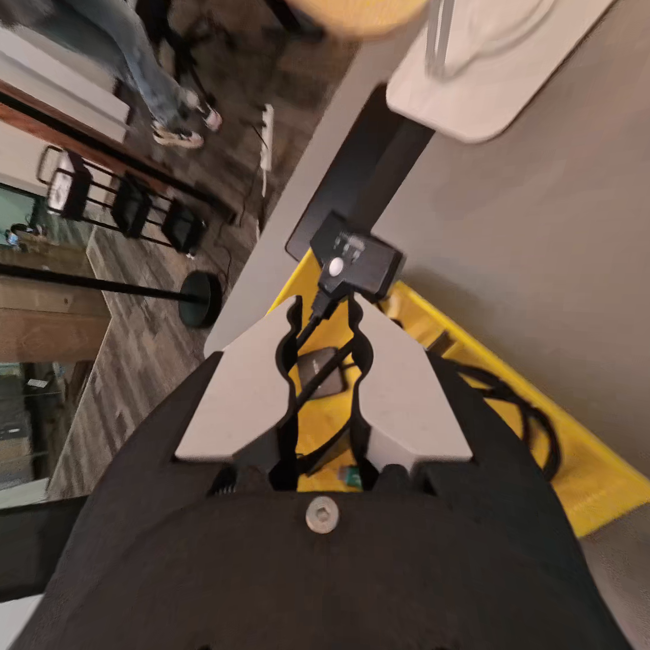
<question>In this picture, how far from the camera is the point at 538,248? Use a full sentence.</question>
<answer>From the viewpoint of this photo, the point at 538,248 is 0.25 m away.</answer>
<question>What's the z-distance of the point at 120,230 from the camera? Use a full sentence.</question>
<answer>The point at 120,230 lies at roughly 1.52 m from the camera.</answer>
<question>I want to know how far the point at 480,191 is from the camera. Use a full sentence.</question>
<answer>From the lens, the point at 480,191 is about 0.28 m away.</answer>
